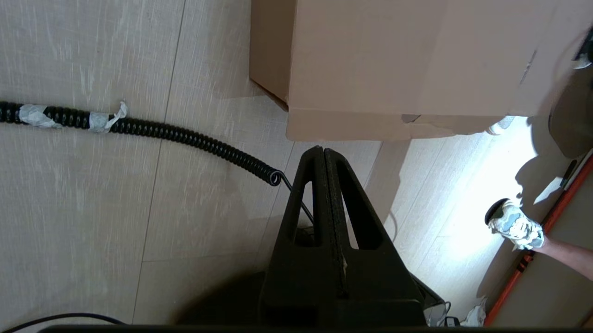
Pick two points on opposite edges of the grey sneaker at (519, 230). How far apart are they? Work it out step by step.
Actual size ~ 19.6 cm
Endpoints: (490, 208), (540, 246)
Apparent size = sqrt((540 - 490)**2 + (246 - 208)**2) = 63 px
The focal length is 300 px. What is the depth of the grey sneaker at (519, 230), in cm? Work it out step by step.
Distance from the camera = focal length * actual size / apparent size = 300 * 19.6 / 63 = 93.3 cm
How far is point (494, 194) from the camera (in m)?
0.959
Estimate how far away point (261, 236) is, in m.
0.590
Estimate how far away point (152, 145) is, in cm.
42.3
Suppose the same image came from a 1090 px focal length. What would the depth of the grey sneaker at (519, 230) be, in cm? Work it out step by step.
Distance from the camera = focal length * actual size / apparent size = 1090 * 19.6 / 63 = 339.1 cm
